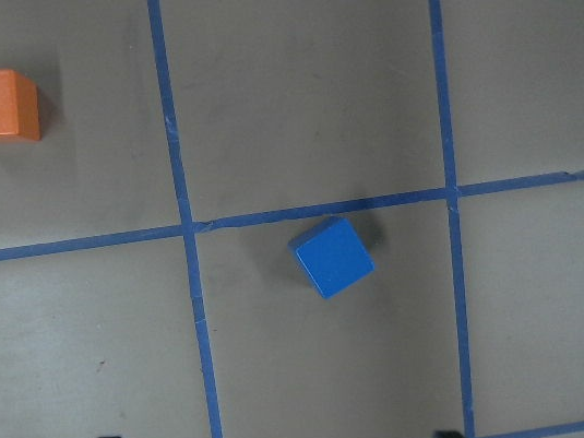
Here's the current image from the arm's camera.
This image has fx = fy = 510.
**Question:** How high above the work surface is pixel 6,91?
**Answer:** About 50 mm.

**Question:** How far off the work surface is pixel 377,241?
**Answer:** About 0 mm.

